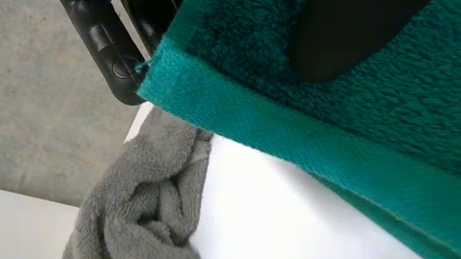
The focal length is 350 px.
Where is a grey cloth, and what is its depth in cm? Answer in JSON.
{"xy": [129, 258], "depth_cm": 26.1}
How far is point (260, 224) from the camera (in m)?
0.238
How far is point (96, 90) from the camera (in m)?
0.620
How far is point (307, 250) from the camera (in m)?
0.197
